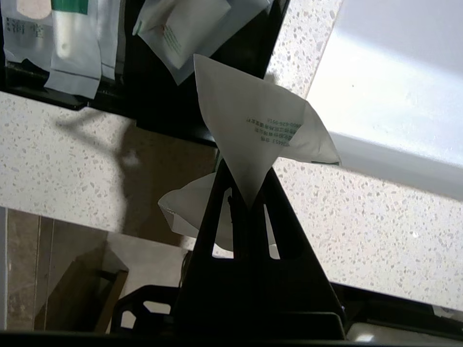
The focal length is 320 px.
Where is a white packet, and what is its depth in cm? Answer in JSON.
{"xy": [75, 73], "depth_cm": 24.0}
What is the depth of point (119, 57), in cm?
23.7
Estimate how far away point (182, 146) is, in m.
0.288
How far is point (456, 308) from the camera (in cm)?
36.2
